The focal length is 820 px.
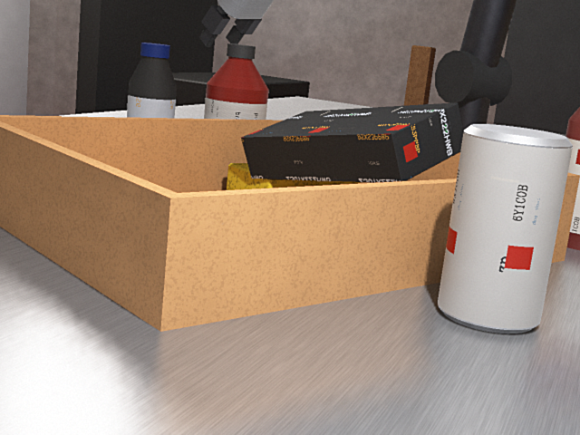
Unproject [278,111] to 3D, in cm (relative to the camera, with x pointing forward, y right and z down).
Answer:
(169.0, -2.3, -21.6)

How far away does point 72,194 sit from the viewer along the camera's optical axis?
20.67 inches

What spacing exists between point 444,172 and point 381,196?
0.266m

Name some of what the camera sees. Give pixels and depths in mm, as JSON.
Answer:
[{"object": "can", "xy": [503, 227], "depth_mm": 489}, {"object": "box", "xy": [356, 143], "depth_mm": 640}]

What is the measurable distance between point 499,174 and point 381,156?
153mm

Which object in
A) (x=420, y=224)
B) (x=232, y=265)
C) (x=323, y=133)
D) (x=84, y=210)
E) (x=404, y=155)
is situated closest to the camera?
(x=232, y=265)

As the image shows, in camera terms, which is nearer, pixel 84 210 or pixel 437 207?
pixel 84 210

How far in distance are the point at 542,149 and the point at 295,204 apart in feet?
0.484

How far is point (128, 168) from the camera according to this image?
74.6cm

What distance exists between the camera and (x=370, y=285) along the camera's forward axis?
0.553m

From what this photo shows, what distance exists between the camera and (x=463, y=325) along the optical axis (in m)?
0.514

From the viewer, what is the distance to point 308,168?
692 mm

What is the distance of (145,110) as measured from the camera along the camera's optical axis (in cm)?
86.1

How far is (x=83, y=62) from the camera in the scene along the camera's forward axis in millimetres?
2535

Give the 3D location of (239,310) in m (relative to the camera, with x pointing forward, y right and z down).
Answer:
(0.485, -0.030, 0.055)

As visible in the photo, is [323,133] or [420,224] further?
[323,133]

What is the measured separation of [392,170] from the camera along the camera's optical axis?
622mm

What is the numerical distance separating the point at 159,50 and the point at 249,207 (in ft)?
1.436
